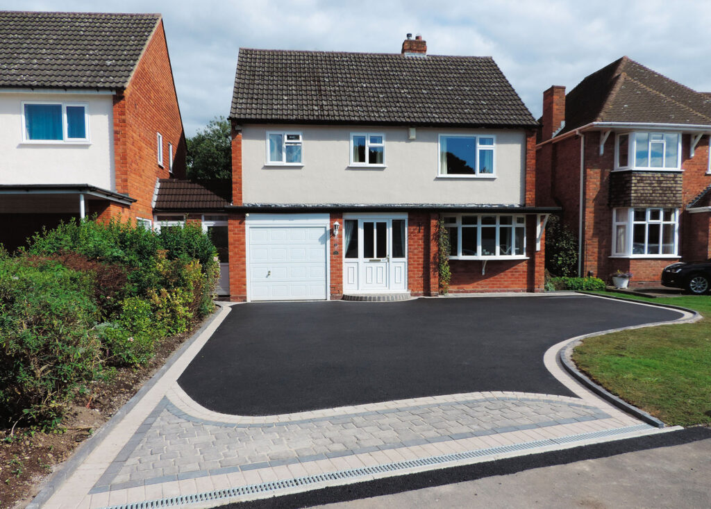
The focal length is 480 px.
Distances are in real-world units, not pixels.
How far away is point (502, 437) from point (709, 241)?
720 inches

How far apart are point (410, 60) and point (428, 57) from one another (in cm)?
76

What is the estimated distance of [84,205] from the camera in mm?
12078

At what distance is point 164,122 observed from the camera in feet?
61.4

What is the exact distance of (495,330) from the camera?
9.78 meters

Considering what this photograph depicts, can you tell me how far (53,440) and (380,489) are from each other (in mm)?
2941

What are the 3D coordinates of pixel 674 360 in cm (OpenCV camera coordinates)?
(470, 156, 704)

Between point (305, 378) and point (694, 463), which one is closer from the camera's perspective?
point (694, 463)

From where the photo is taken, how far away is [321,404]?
17.7 ft

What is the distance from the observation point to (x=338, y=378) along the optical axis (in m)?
6.42

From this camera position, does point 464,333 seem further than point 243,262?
No

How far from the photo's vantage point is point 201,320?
437 inches

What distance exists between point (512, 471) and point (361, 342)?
4949 millimetres

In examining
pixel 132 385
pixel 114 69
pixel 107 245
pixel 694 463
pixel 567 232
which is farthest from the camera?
pixel 567 232

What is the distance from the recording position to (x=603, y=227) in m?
18.3

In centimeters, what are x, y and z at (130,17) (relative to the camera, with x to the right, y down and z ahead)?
(-796, -836, 1688)

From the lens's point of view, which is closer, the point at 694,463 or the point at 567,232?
the point at 694,463

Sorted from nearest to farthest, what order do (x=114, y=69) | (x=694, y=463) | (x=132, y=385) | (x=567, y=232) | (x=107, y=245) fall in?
(x=694, y=463), (x=132, y=385), (x=107, y=245), (x=114, y=69), (x=567, y=232)

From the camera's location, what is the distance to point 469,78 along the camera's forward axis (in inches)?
701

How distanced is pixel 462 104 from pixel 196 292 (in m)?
11.2

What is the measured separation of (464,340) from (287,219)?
7.94m

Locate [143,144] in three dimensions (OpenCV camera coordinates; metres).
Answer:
(-6.96, -3.62, 15.66)

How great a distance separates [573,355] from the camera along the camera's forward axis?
7.45m
